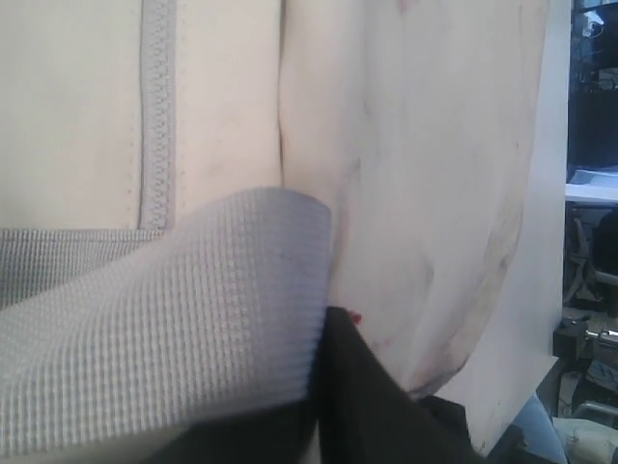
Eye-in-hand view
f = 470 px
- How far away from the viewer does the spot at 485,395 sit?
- 56.5 centimetres
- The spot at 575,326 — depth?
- 78.8 centimetres
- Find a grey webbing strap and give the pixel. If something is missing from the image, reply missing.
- 165,330
